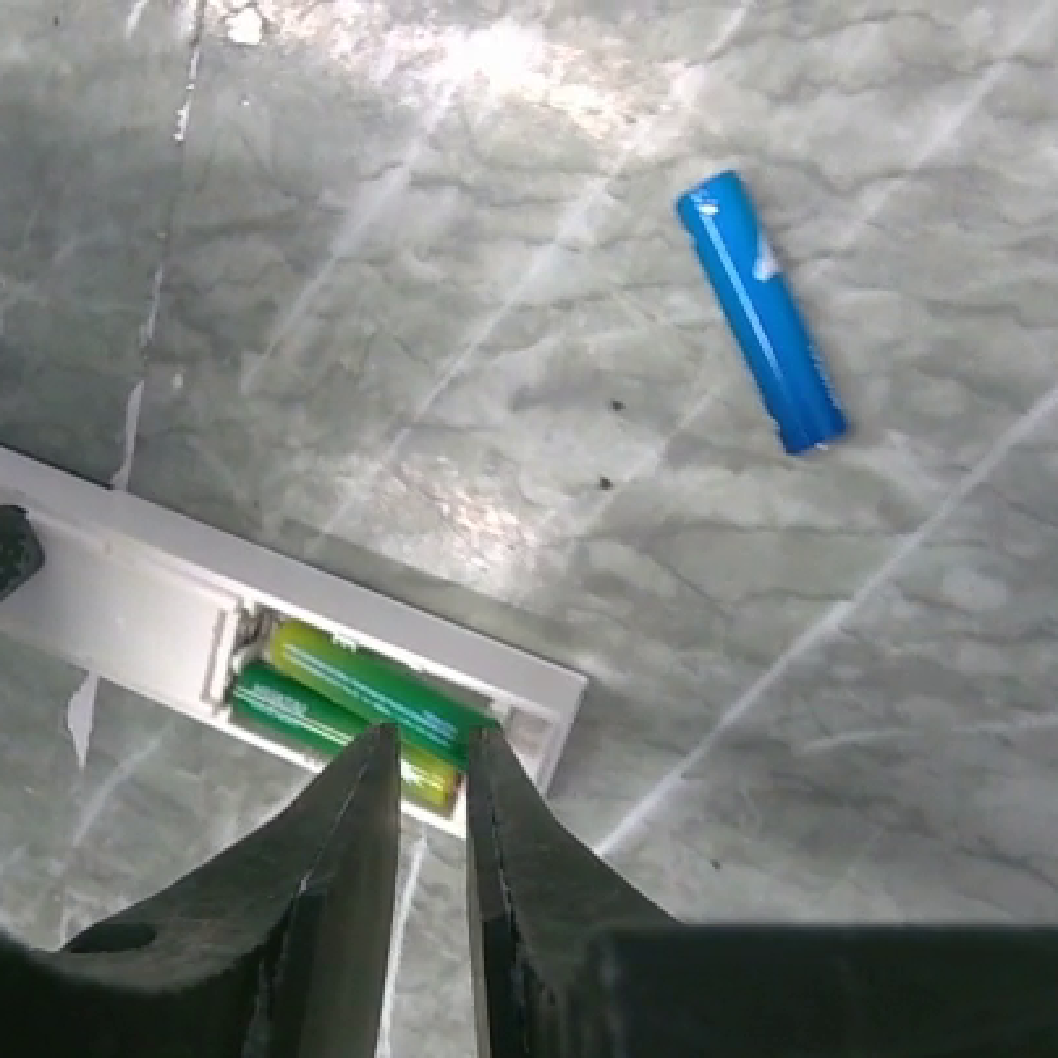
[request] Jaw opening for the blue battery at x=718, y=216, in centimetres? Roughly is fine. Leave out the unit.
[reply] 1
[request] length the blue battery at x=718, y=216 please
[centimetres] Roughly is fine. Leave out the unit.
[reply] 4
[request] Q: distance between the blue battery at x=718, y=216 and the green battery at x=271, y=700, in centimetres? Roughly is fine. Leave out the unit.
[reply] 11
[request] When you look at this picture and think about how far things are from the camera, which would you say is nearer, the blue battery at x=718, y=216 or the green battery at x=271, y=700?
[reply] blue battery
